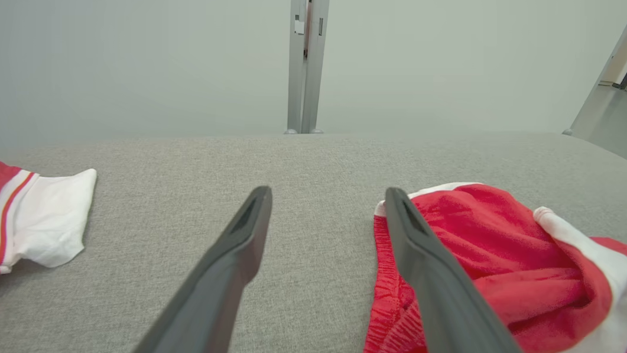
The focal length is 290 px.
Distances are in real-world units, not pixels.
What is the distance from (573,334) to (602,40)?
110.8cm

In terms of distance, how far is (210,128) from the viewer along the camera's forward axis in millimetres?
688

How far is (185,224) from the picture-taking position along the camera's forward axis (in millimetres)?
245

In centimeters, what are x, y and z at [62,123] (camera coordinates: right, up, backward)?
(-52.8, 11.3, -60.3)

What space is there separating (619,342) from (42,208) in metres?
0.399

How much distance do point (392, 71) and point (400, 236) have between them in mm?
713

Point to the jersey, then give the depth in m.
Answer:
(7, 220), 0.211 m

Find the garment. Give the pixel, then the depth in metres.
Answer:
[508, 273], 0.175 metres

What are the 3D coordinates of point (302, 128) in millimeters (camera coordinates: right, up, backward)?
(-26, 126, -751)

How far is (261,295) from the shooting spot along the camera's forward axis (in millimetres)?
197

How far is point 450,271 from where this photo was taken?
70mm

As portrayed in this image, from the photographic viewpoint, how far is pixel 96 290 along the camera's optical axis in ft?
0.623

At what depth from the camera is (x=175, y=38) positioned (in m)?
0.575

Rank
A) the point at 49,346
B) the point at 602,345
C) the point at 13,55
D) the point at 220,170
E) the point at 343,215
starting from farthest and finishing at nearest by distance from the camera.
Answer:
the point at 13,55 > the point at 220,170 > the point at 343,215 > the point at 49,346 > the point at 602,345

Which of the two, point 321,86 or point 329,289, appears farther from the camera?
point 321,86

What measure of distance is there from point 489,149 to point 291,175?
12.82 inches

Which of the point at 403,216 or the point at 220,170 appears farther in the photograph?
the point at 220,170

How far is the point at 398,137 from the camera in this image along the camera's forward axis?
0.460m

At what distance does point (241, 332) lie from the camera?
177mm
